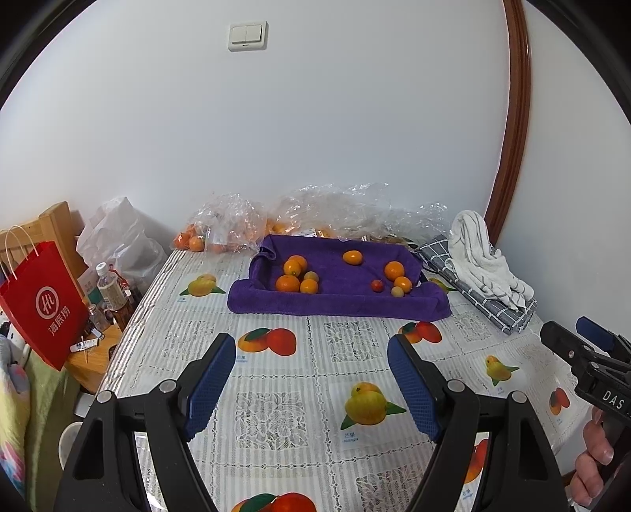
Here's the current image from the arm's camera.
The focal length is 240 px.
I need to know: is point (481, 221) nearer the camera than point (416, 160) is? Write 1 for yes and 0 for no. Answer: 1
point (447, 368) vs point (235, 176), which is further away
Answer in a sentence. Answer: Point (235, 176), it's more distant.
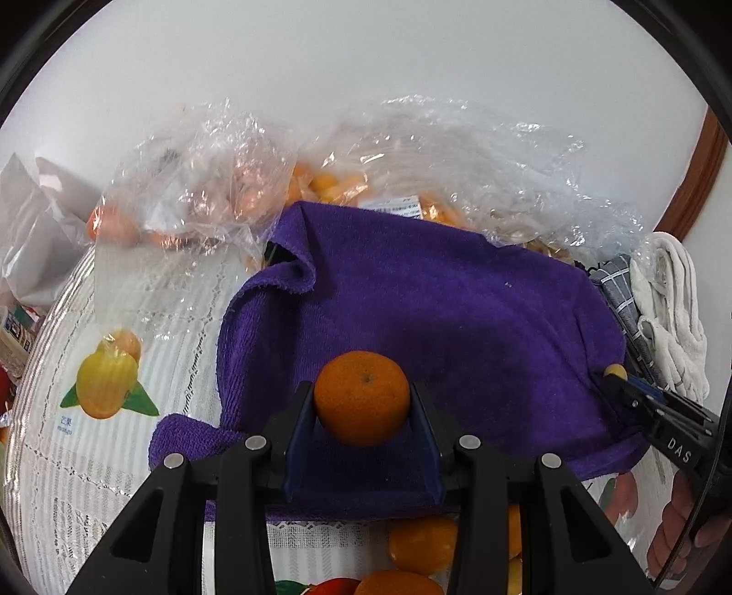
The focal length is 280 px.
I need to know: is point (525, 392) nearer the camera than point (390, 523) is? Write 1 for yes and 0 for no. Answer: 0
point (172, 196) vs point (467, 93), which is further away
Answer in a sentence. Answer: Point (467, 93), it's more distant.
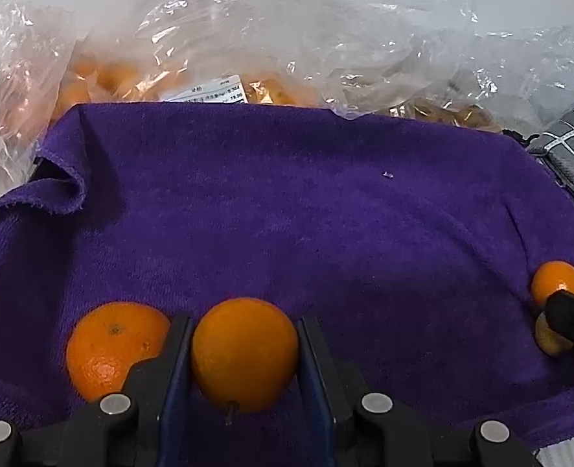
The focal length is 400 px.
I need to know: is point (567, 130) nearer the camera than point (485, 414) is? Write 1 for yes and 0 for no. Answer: 0
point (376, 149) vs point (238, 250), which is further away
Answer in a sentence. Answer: Point (376, 149), it's more distant.
